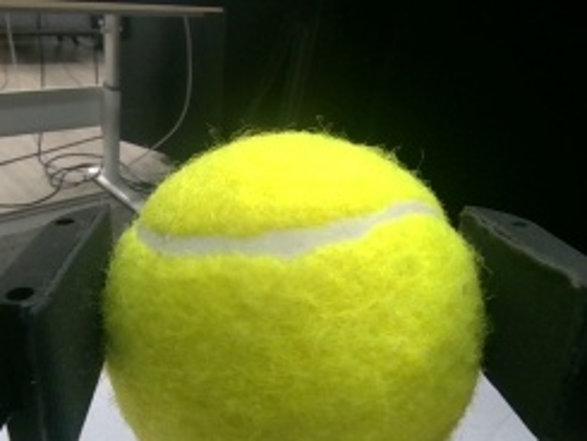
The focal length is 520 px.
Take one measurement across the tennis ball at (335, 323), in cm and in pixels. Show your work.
True size ~ 5.3 cm
Opposite edges: (106, 323), (482, 323)
Size in pixels = 482 - 106 = 376 px
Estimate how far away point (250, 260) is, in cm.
6.0
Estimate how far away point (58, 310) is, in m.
0.07
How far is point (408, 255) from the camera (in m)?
0.06
